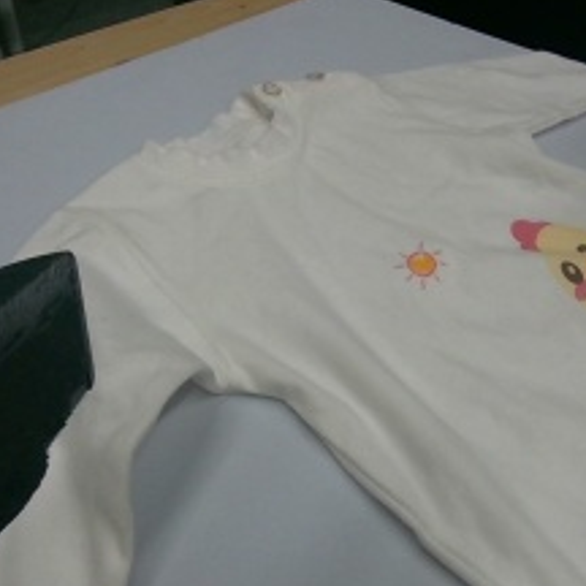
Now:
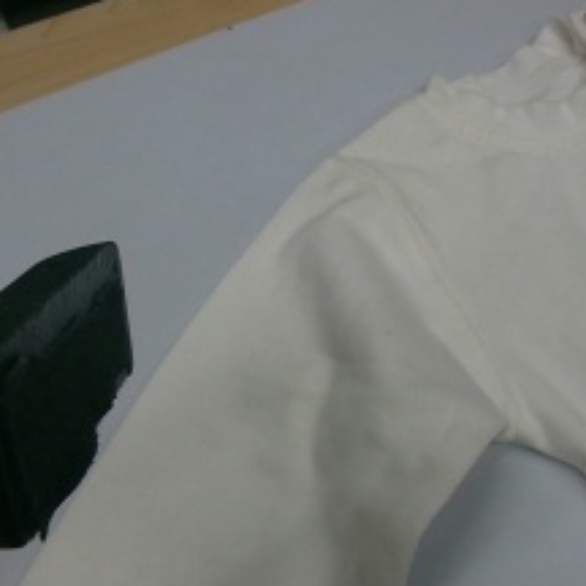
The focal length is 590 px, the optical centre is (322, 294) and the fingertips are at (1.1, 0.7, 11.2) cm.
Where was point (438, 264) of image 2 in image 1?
[156, 274]
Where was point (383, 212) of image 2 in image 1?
[106, 243]
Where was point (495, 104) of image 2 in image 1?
[198, 155]
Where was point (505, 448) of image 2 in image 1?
[226, 398]
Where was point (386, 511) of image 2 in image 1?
[107, 442]
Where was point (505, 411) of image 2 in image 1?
[216, 365]
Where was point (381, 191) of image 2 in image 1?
[103, 228]
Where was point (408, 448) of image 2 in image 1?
[120, 393]
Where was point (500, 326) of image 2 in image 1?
[209, 309]
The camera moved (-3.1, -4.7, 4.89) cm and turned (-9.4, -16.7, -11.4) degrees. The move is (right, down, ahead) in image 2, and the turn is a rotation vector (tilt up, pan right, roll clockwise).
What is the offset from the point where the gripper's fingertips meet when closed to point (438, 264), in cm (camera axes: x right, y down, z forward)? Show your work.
In image 1: (156, 274)
Lens distortion: small
With the camera's turn undone = (156, 274) rotated by (9.4, 16.7, 11.4) degrees = (346, 163)
Parallax in y = 163 − 264 = -101 px
Pixels from centre = 163 − 294 = -131 px
Depth = (focal length × move down − pixels from centre × move ahead) / parallax = (590 × (-4.7) − (-131) × 4.89) / (-101) = (-2773 − (-640.59)) / (-101) = -2132.41 / (-101) = 21.1 cm
Right of the camera = (x − centre x) × depth / focal length = (438 − 322) × 21.1 / 590 = 4.1 cm
Down from the camera = (y − centre y) × depth / focal length = (264 − 294) × 21.1 / 590 = -1.1 cm
From the fingertips = (right, down, depth) − fingertips = (4.1, -1.1, 21.1) − (1.1, 0.7, 11.2) = (3.0, -1.8, 9.9) cm
Is that point where the fingertips would close? no
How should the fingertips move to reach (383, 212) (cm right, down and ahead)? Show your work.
In image 1: (106, 243)
Lens distortion: small
With the camera's turn undone = (106, 243) rotated by (9.4, 16.7, 11.4) degrees = (306, 125)
Parallax in y = 125 − 212 = -87 px
Pixels from centre = 125 − 294 = -169 px
Depth = (focal length × move down − pixels from centre × move ahead) / parallax = (590 × (-4.7) − (-169) × 4.89) / (-87) = (-2773 − (-826.41)) / (-87) = -1946.59 / (-87) = 22.4 cm
Right of the camera = (x − centre x) × depth / focal length = (383 − 322) × 22.4 / 590 = 2.3 cm
Down from the camera = (y − centre y) × depth / focal length = (212 − 294) × 22.4 / 590 = -3.1 cm
From the fingertips = (right, down, depth) − fingertips = (2.3, -3.1, 22.4) − (1.1, 0.7, 11.2) = (1.2, -3.8, 11.2) cm
Is that point where the fingertips would close? no
